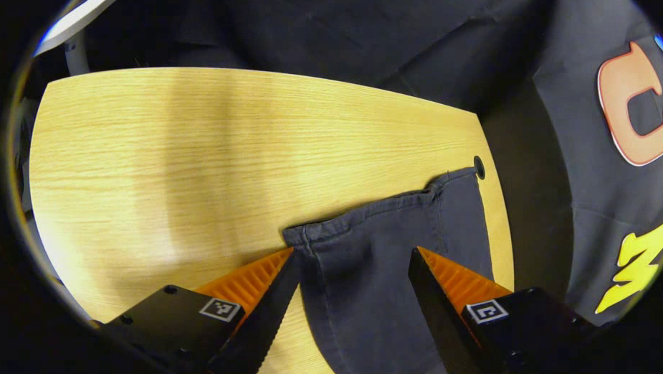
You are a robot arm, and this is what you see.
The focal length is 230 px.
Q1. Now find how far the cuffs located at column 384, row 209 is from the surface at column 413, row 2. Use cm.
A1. It's about 54.4 centimeters.

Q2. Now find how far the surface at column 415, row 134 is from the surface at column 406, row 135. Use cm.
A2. It's about 2.2 centimeters.

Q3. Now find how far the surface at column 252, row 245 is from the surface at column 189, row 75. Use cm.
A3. It's about 16.7 centimeters.

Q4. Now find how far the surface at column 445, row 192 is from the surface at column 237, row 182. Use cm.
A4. It's about 26.7 centimeters.

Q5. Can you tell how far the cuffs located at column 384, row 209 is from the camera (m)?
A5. The camera is 0.228 meters from the cuffs located at column 384, row 209.

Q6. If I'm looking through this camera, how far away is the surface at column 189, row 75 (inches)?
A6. The camera is 5.8 inches from the surface at column 189, row 75.

